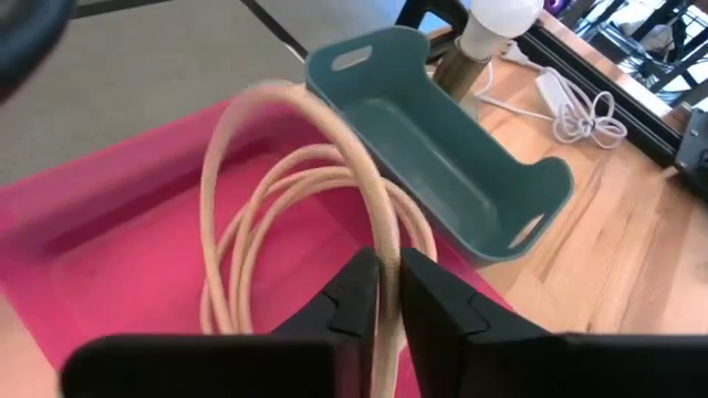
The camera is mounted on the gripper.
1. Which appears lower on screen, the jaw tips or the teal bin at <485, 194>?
the jaw tips
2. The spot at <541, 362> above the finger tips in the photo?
no
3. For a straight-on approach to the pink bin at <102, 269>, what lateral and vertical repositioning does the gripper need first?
0.165 metres left; 0.056 metres down
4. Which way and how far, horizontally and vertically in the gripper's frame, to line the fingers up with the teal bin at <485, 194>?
0.108 metres right; 0.050 metres down
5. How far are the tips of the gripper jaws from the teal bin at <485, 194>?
0.248 metres
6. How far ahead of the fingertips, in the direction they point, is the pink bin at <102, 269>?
0.091 metres
